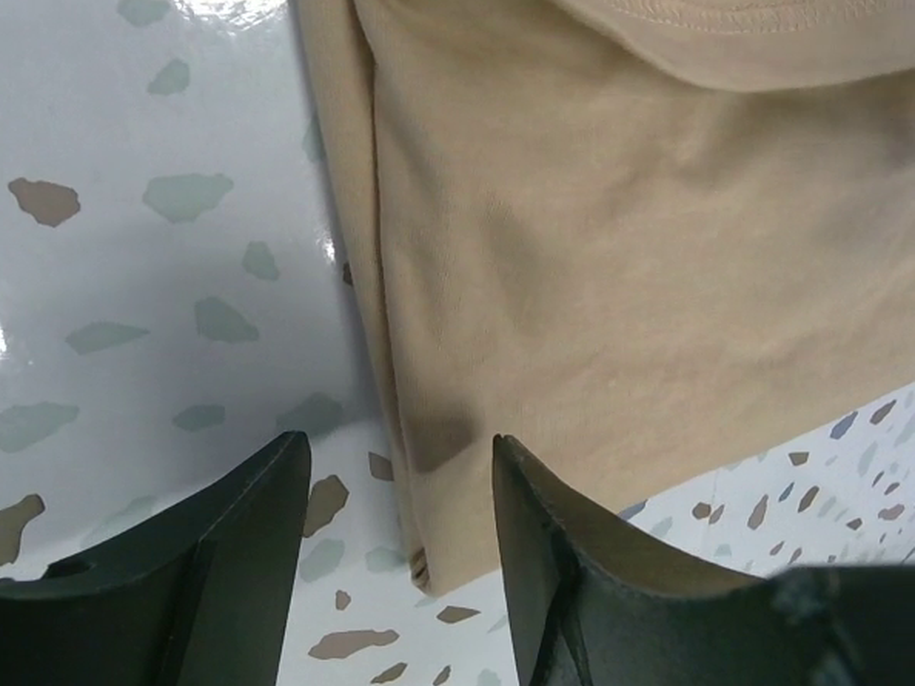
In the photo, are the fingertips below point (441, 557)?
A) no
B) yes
A
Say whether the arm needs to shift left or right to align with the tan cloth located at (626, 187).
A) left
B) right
B
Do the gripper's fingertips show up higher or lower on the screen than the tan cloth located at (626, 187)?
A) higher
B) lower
B
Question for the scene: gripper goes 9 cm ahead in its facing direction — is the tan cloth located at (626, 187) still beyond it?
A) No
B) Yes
A
